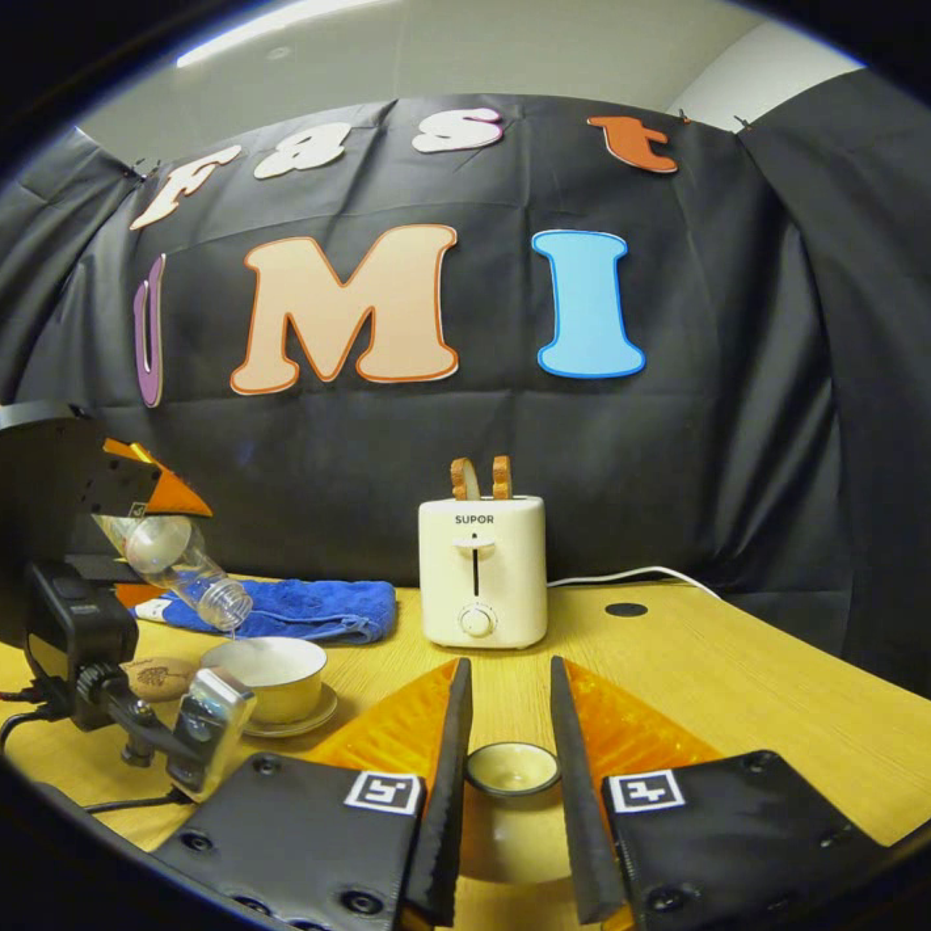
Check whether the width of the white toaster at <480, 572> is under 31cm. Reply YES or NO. YES.
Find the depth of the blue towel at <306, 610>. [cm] 41.2cm.
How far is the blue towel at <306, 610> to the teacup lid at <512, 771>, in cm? 40.7cm.
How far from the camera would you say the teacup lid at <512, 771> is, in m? 0.090m.
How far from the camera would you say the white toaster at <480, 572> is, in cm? 37.8cm.
